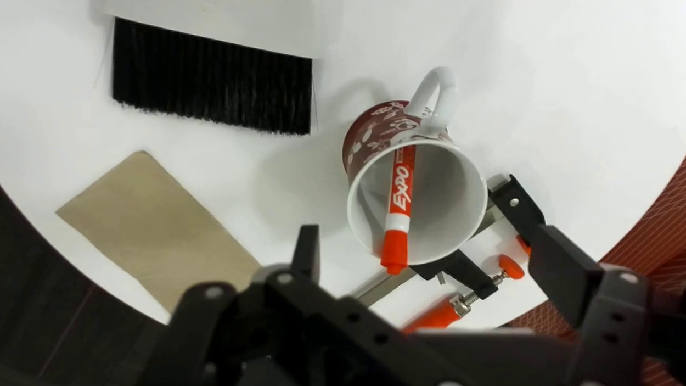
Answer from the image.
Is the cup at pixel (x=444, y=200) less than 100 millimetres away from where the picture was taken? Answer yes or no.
No
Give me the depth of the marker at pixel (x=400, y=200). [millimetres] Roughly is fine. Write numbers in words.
Two hundred fifty-three millimetres
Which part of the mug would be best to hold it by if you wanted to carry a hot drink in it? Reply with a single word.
Handle
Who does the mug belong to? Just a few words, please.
Can't tell from the photo.
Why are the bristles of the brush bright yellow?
They aren't; they're black.
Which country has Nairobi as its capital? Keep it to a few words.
Kenya, in East Africa.
